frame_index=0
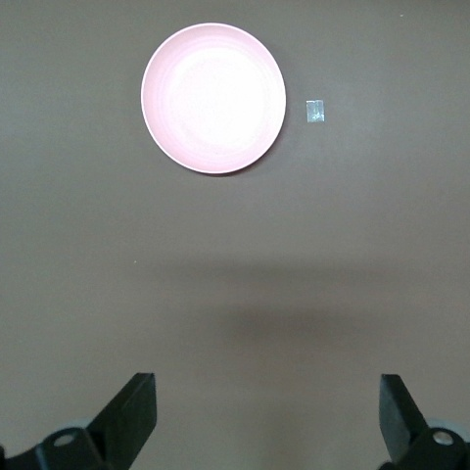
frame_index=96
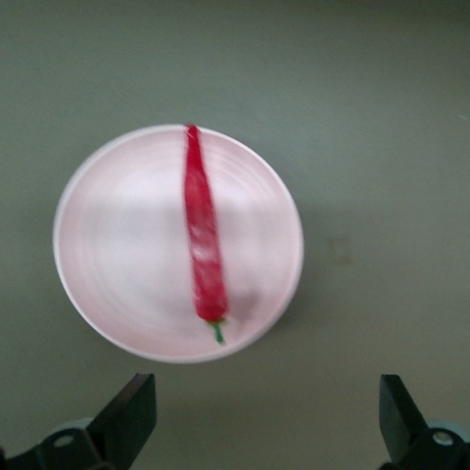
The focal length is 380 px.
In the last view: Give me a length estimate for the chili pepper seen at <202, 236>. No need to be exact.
It's about 18cm long.
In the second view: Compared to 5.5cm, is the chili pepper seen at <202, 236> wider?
no
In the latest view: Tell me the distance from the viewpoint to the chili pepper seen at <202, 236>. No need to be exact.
32cm, roughly.
